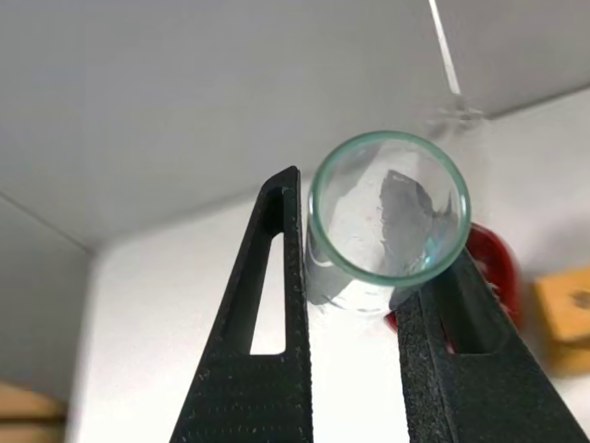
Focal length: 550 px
- distance from camera to point (30,137) (mm): 452
- d(point (201,220), point (180,210)) (mm): 25
- more distant: point (146,395) or point (180,210): point (180,210)
